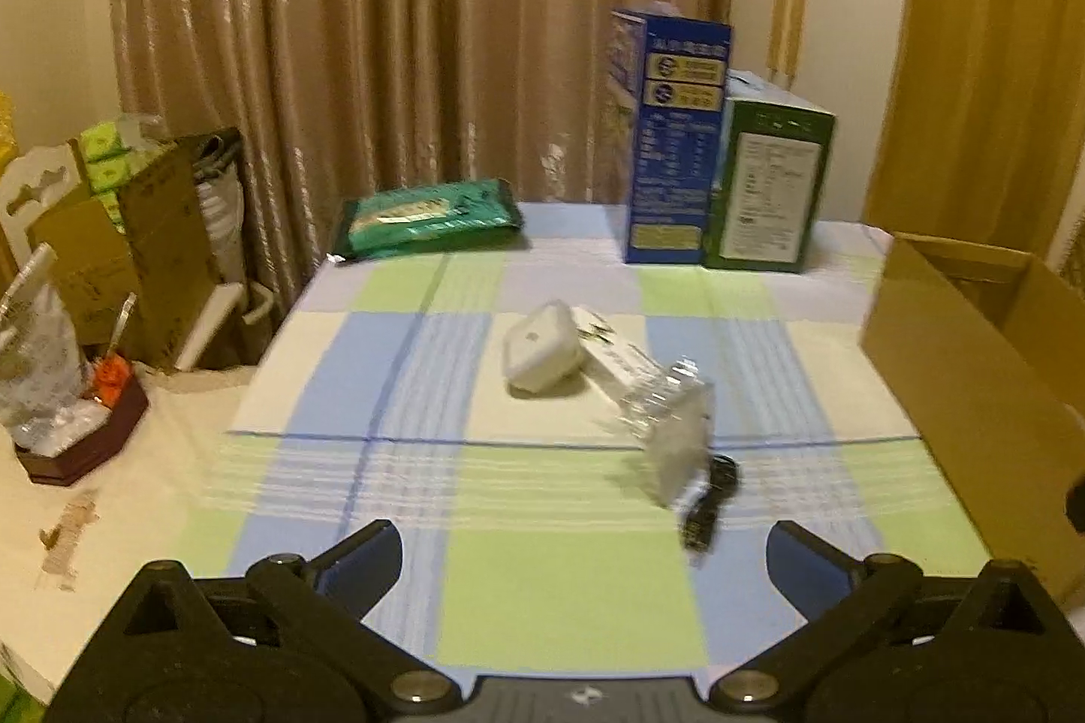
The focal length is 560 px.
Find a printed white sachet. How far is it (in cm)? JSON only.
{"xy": [613, 353], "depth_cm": 43.5}
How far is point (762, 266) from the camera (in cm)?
60.4
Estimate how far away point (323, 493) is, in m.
0.342
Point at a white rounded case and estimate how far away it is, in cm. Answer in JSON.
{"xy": [538, 353], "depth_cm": 40.5}
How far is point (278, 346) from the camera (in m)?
0.458
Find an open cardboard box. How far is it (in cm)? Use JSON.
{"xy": [989, 391], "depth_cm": 32.2}
